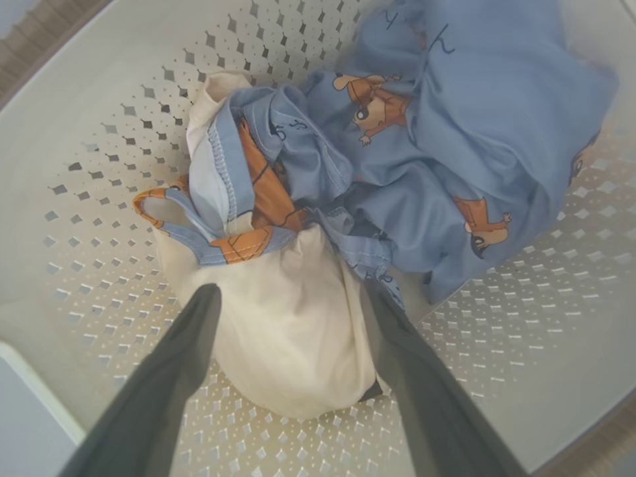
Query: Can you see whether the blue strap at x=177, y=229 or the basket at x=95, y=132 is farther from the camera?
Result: Of the pair the blue strap at x=177, y=229 and the basket at x=95, y=132, the one farther out is the blue strap.
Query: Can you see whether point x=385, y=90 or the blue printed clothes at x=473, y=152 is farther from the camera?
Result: Of the pair point x=385, y=90 and the blue printed clothes at x=473, y=152, the one farther out is point x=385, y=90.
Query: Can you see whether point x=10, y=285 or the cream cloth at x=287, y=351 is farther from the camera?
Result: Of the pair point x=10, y=285 and the cream cloth at x=287, y=351, the one farther out is the cream cloth at x=287, y=351.
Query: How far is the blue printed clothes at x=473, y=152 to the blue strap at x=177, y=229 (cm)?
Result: The blue printed clothes at x=473, y=152 and the blue strap at x=177, y=229 are 15.0 centimeters apart.
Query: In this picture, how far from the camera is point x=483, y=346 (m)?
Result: Seen from the camera, point x=483, y=346 lies at a depth of 0.175 meters.
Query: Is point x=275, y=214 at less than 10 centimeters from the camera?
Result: No
